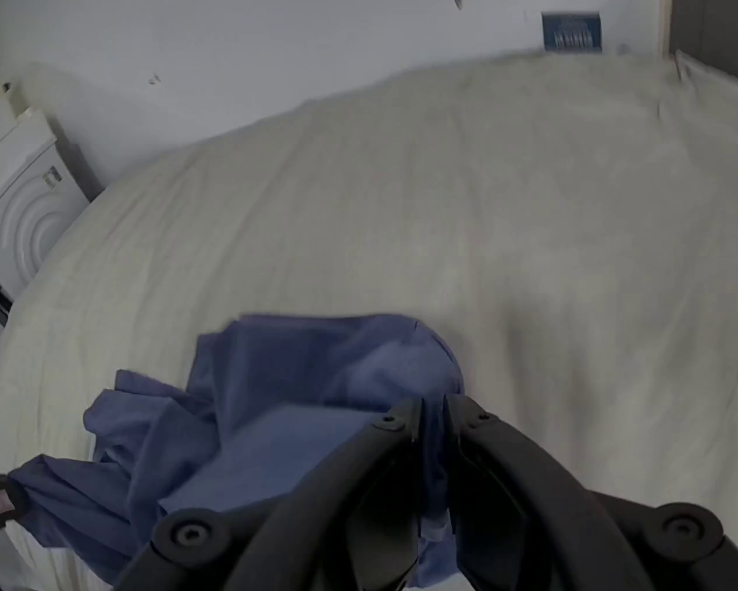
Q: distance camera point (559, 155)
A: 318 mm.
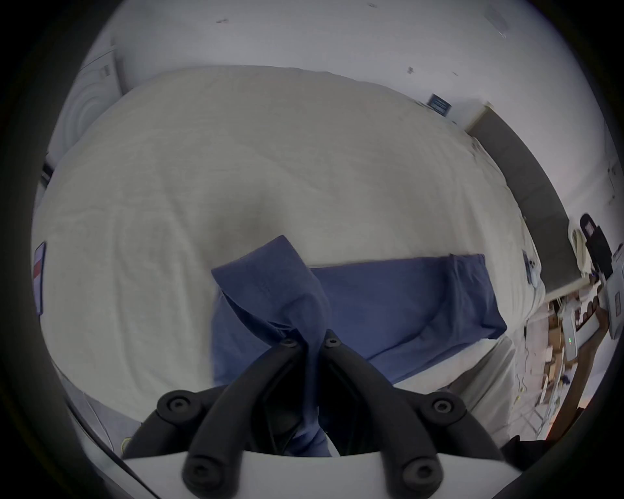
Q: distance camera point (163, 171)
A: 225 mm.
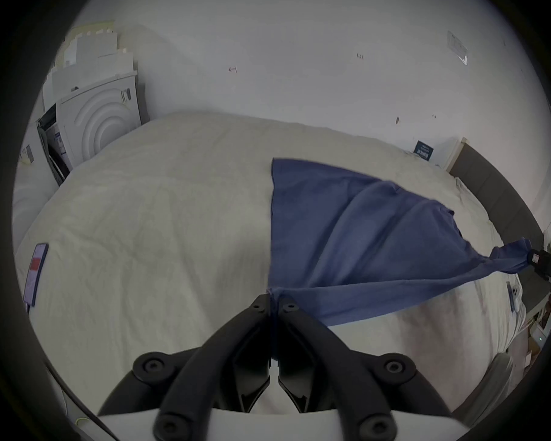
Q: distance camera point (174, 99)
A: 777 mm.
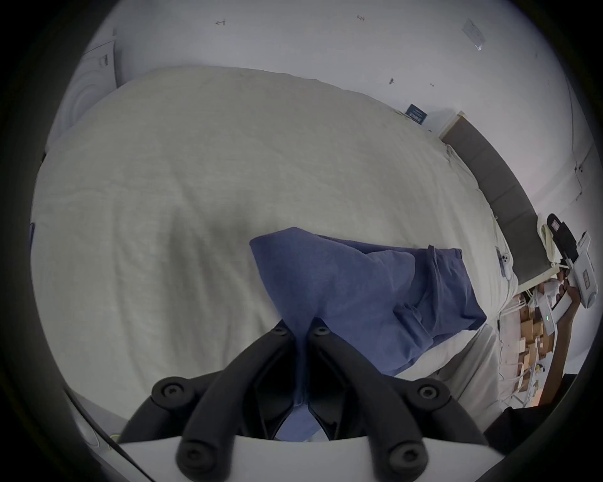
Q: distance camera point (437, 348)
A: 225 mm.
